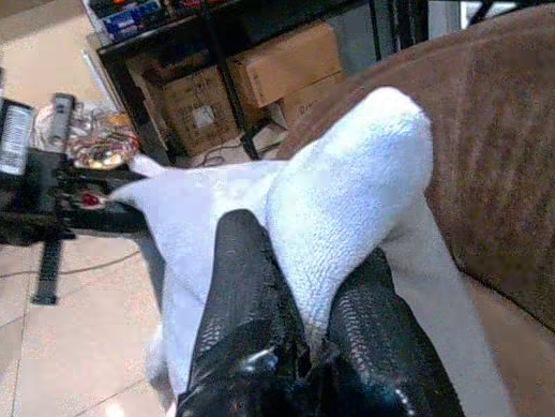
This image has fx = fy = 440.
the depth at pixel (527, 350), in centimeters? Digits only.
56.0
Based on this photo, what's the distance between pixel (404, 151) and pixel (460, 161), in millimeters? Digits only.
604
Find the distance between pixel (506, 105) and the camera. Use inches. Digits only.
22.0
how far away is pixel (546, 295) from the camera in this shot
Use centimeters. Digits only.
55.7
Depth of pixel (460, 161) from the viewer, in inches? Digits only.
24.2
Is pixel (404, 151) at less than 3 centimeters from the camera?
No
